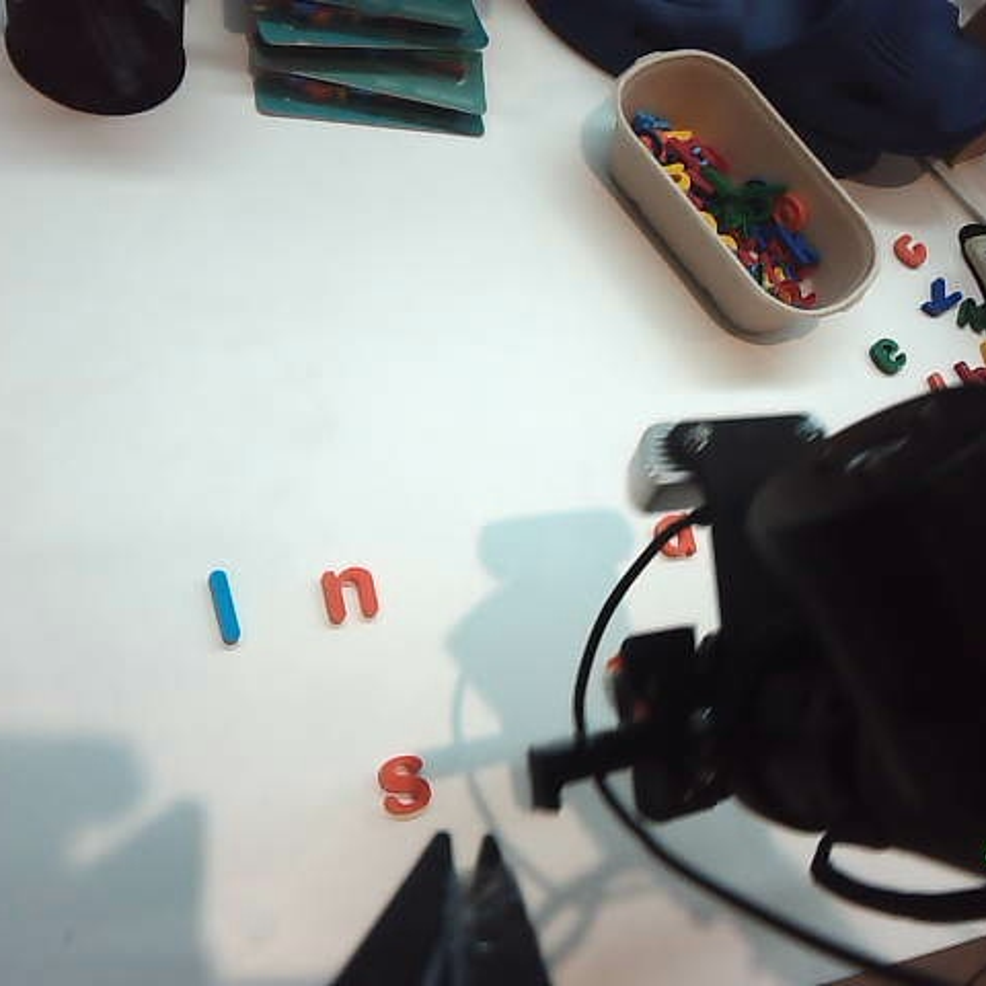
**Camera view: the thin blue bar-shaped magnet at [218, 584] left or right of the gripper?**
Left!

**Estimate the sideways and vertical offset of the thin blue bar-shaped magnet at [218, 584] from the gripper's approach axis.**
You'd move 136 millimeters left and 147 millimeters down.

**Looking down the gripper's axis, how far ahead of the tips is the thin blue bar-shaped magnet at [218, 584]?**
It's 264 millimeters.

